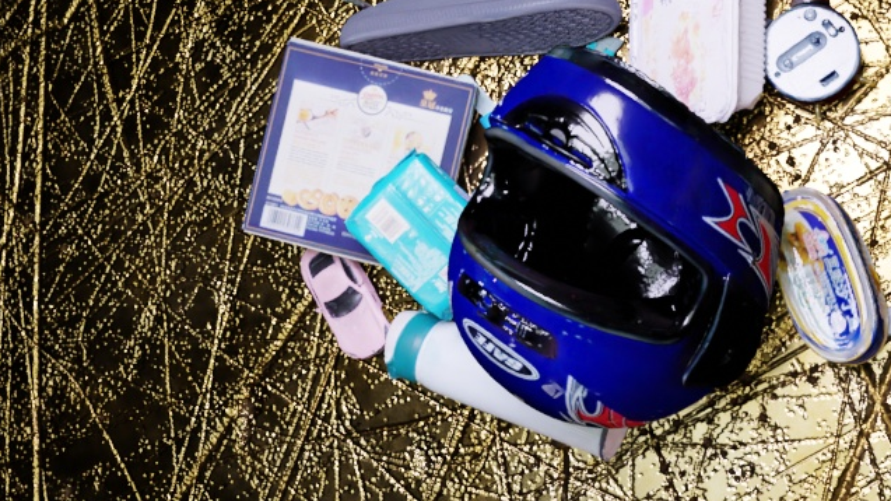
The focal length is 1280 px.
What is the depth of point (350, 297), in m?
1.179
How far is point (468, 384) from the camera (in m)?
1.085
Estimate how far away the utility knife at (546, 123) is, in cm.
115.6
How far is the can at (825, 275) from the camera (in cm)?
104.8
